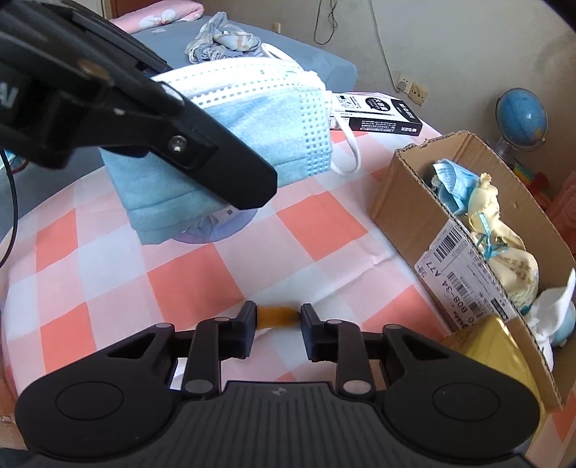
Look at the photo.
- Report the depth value at the box at x=403, y=202. Roughly is fine.
- Somewhere near 7 in.
- For this image, is the camera closer to the surface at x=355, y=394 or not, when compared with the surface at x=482, y=153? (Y/N)
- Y
- Could you tell me how far apart the surface at x=355, y=394 and the box at x=403, y=202 really are? Roughly is fine.
- Roughly 6 in.
- Please give distance of the surface at x=482, y=153 from the surface at x=498, y=285. Roughly is fine.
- I'd say 6 in.
- Measure the surface at x=238, y=253 to the surface at x=464, y=107, straight line. Roughly is fine.
- Straight line: 47 in.
- What's the distance from my viewpoint to the surface at x=132, y=55? Roughly is fine.
- Looks like 3 in.
- Which is farther out, the surface at x=183, y=352 or the surface at x=464, y=107?
- The surface at x=464, y=107 is further.
- Along the viewing direction, how far away is the surface at x=238, y=253? Roughly is fine.
- Close to 8 in.
